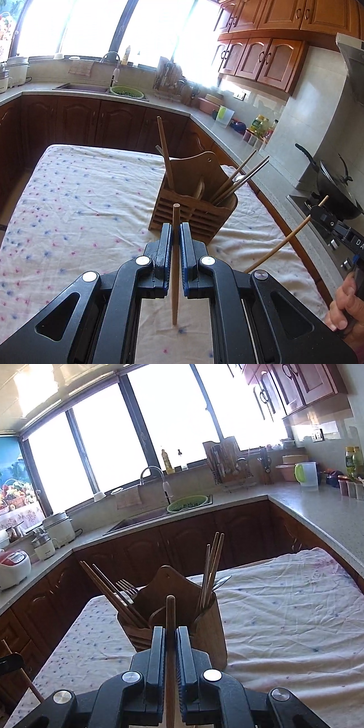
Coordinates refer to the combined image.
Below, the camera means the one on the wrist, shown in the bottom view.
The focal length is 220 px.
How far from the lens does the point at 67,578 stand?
1420 millimetres

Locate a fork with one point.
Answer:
(127, 588)

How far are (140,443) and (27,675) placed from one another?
2.00m

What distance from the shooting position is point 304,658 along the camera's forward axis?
281 millimetres

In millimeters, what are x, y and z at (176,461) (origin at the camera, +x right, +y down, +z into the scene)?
(-38, -725, 1821)

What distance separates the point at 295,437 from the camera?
1.65 metres

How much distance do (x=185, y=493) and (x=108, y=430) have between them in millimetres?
1010

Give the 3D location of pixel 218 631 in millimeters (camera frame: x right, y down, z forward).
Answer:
(54, 121, 302)

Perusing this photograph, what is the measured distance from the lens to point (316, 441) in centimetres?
128.8

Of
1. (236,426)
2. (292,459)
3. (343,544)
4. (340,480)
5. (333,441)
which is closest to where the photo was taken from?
(343,544)

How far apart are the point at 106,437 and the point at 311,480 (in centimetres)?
180.7

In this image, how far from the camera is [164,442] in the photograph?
188.2 centimetres

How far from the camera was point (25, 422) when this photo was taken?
177.2cm

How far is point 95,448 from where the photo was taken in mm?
1973

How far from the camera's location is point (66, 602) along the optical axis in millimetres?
1335

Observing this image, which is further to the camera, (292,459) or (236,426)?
(236,426)

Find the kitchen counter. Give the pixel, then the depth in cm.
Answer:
[355,529], 51.6 cm

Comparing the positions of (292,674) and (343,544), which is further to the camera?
(343,544)

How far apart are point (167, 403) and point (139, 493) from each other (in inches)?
35.47
